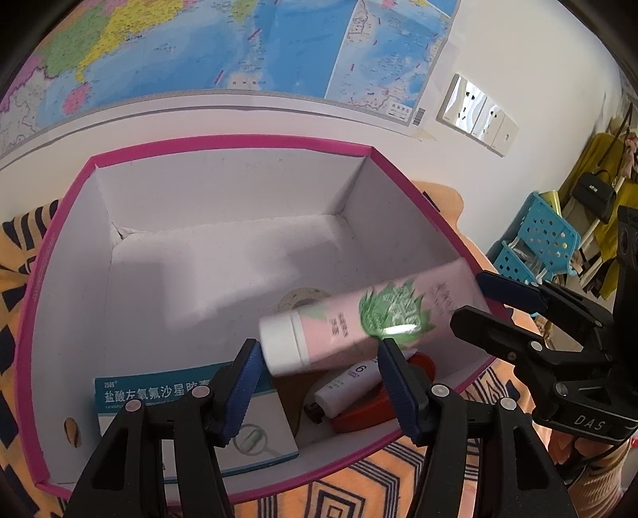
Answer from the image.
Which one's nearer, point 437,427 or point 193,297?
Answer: point 437,427
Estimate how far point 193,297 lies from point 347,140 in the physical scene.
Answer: 243mm
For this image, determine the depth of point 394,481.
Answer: 135mm
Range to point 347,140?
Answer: 263mm
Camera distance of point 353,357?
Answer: 127mm
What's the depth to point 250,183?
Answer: 220mm
